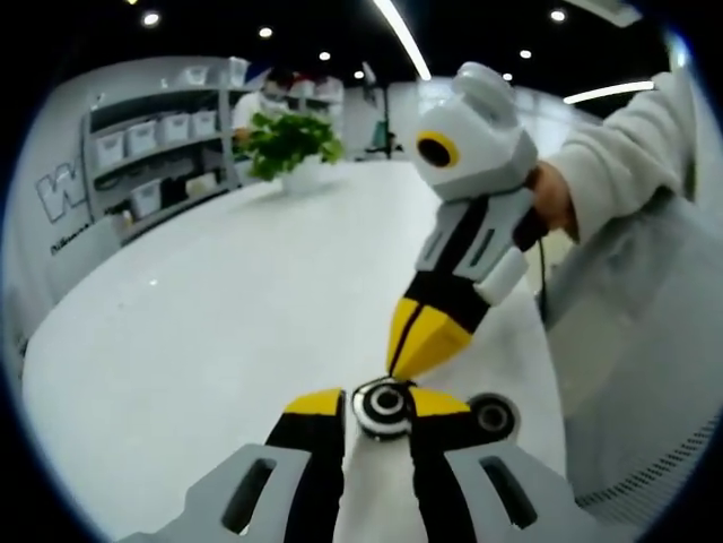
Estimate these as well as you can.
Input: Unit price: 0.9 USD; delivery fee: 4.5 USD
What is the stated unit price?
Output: The stated unit price is 0.9 USD.
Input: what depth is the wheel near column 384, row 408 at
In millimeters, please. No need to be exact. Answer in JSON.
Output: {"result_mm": 129}
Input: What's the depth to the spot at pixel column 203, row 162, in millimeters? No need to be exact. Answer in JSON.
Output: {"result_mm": 2036}
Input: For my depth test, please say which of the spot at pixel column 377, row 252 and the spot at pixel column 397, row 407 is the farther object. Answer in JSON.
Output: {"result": "spot at pixel column 377, row 252"}
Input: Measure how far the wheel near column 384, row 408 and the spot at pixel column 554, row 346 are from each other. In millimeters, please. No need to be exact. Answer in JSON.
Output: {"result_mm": 190}
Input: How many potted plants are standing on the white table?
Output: There is one potted plant on the table.
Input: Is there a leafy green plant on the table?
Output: Yes, a leafy green plant stands on the table.
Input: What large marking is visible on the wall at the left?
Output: A large outlined letter W
